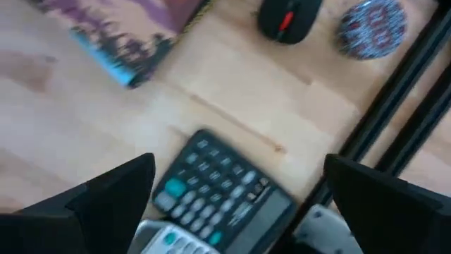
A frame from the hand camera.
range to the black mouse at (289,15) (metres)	0.239
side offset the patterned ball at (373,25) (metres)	right by 0.141
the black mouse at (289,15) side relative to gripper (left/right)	right
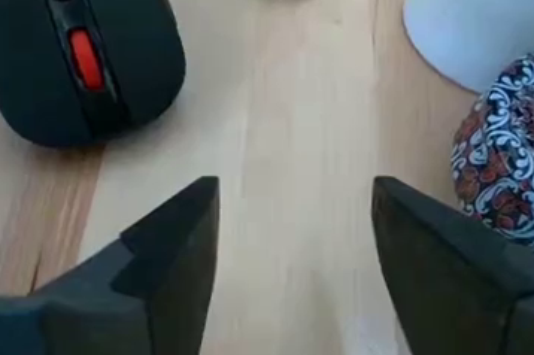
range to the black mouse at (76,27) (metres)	0.146
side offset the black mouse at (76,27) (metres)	left by 0.063
